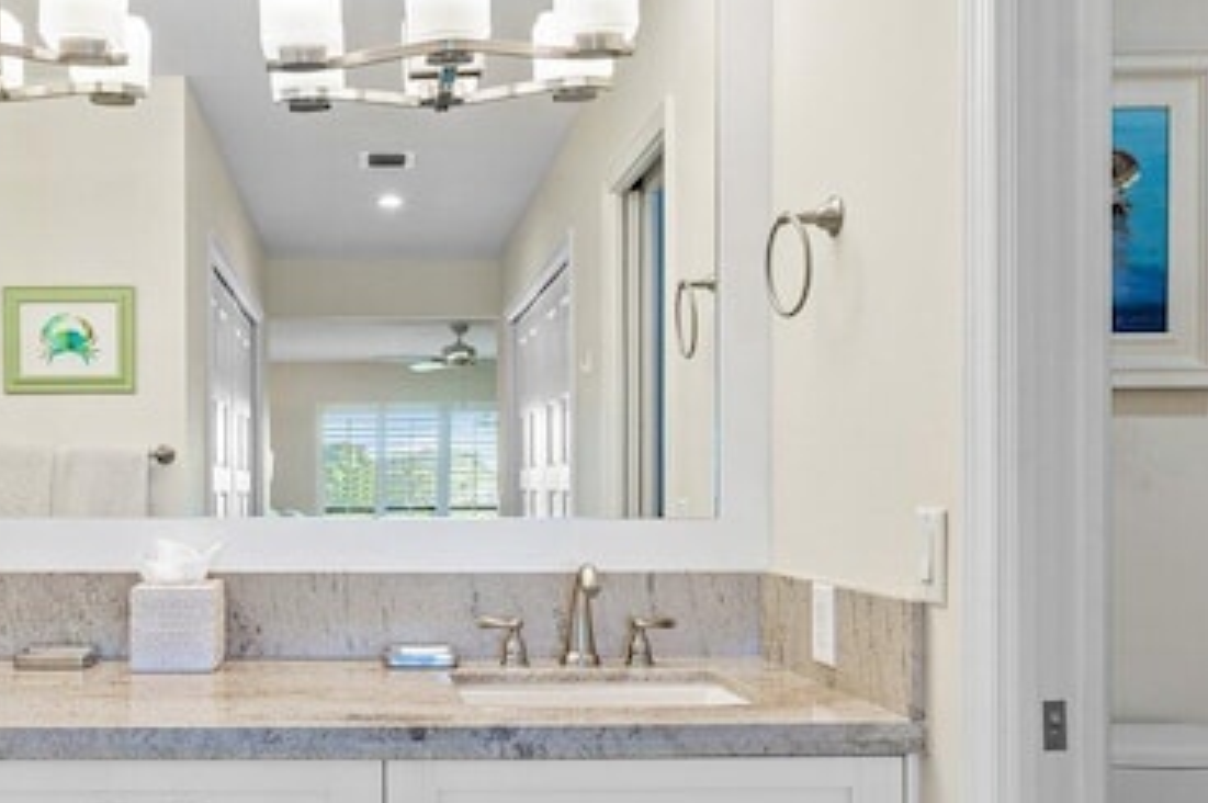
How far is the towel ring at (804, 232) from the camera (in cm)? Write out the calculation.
Edges: (836, 196), (779, 317)
Physical size ≈ 19.7 cm
Size in pixels = √((836 - 779)² + (317 - 196)²) = 134 px
Focal length ≈ 1430 px
Depth = focal length × physical size / size in pixels = 1430 × 19.7 / 134 = 210.2 cm
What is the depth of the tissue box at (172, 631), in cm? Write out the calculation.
Edges: (127, 625), (227, 625)
Physical size ≈ 15.4 cm
Size in pixels = 227 - 127 = 100 px
Depth = focal length × physical size / size in pixels = 1430 × 15.4 / 100 = 220.2 cm
